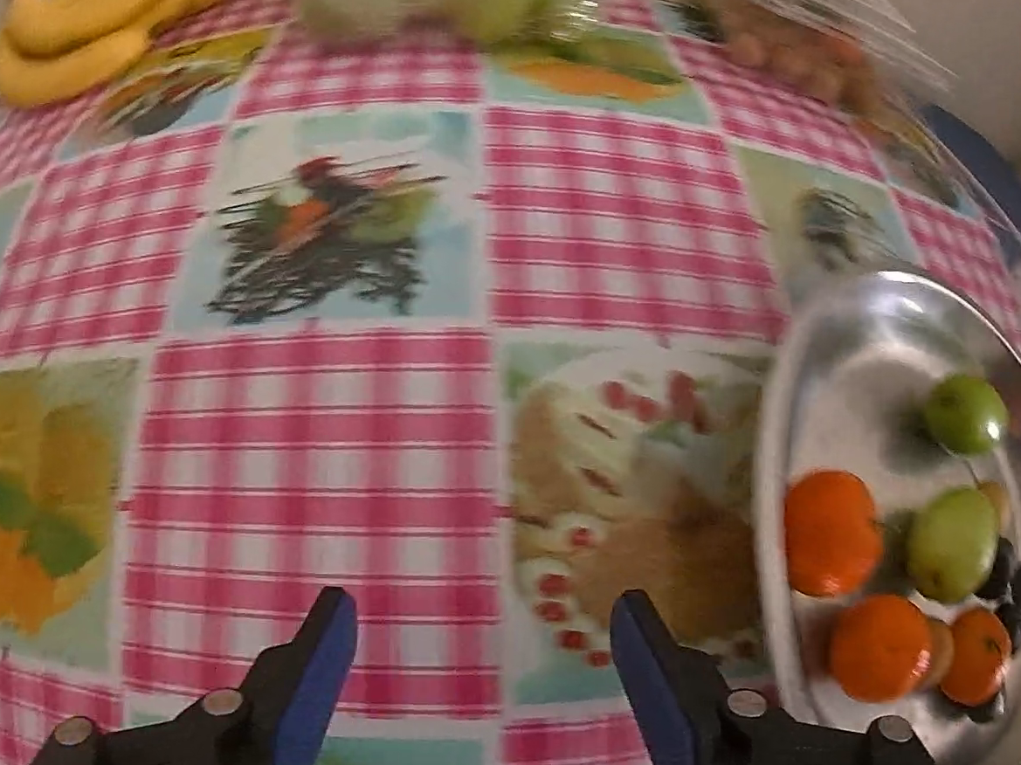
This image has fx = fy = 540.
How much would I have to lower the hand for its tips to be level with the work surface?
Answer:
1.9 cm
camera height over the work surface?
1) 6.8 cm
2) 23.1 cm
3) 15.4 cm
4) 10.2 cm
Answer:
3)
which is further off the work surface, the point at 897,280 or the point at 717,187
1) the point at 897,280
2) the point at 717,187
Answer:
1)
